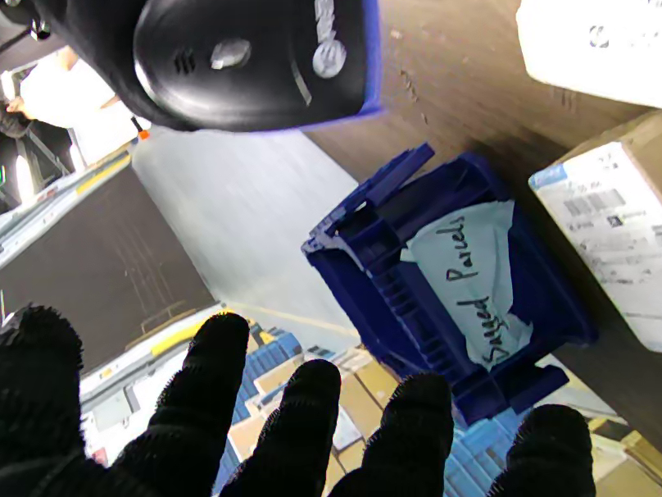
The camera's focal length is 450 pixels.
Prompt: Range to point (293, 198)? No need to be exact.
Response: 85 centimeters.

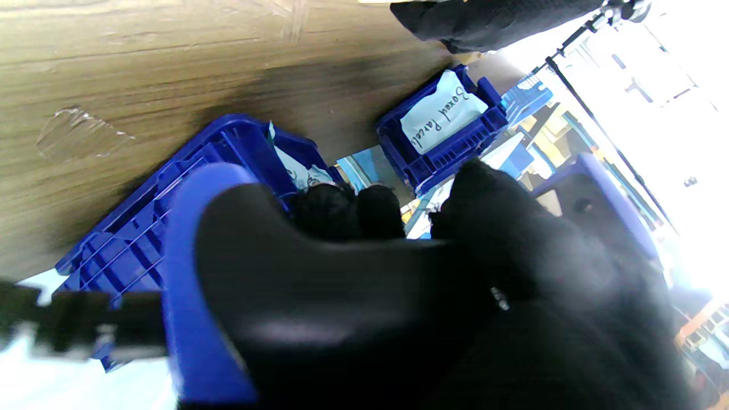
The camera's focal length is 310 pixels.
Prompt: Range to point (372, 270)? No need to be exact.
Response: 8 centimeters.

